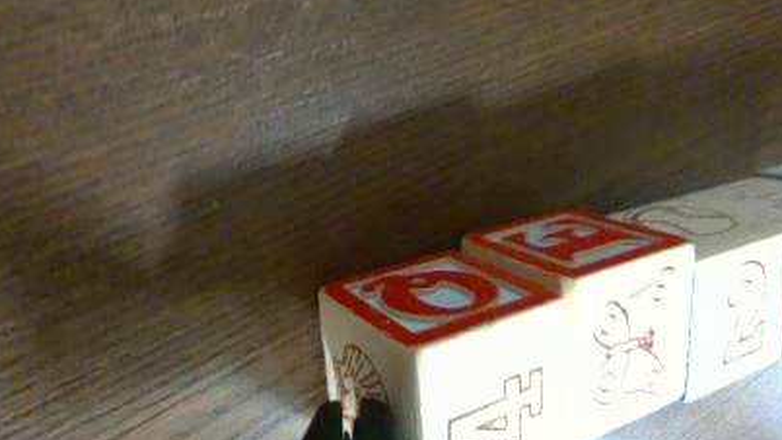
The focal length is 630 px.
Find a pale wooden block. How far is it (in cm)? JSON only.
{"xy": [617, 265], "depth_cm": 10.1}
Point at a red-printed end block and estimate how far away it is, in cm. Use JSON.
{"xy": [440, 294], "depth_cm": 10.1}
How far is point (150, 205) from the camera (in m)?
0.091
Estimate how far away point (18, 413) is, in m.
0.089
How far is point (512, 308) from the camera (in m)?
0.094
